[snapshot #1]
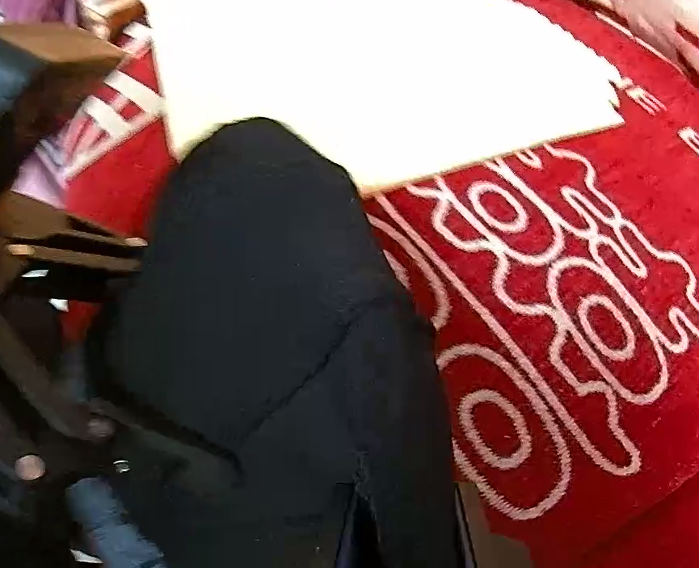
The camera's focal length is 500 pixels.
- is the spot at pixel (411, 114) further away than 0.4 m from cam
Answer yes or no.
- no
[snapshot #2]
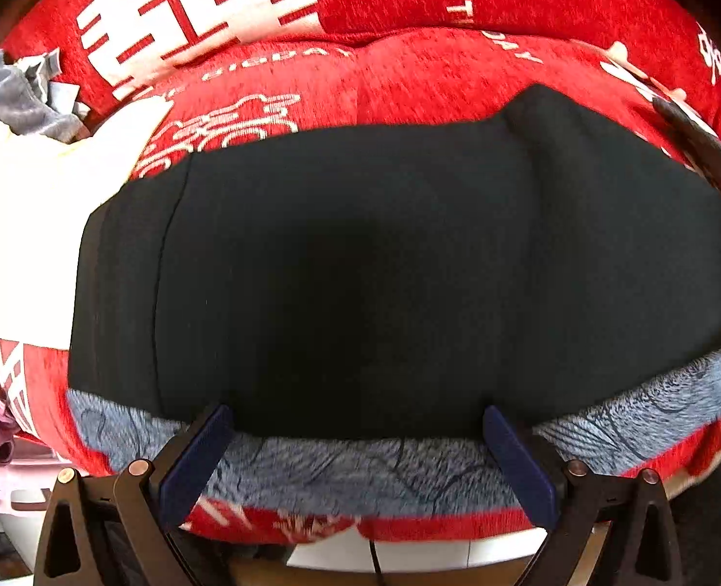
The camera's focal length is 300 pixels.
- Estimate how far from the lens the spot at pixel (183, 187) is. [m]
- 0.134 m
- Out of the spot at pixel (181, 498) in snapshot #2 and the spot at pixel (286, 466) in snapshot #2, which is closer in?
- the spot at pixel (181, 498) in snapshot #2
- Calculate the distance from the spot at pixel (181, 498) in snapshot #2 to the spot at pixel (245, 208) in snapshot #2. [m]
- 0.116 m
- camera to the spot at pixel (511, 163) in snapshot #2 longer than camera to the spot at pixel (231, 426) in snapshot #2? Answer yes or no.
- yes
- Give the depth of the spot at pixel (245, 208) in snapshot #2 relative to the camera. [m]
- 0.126 m
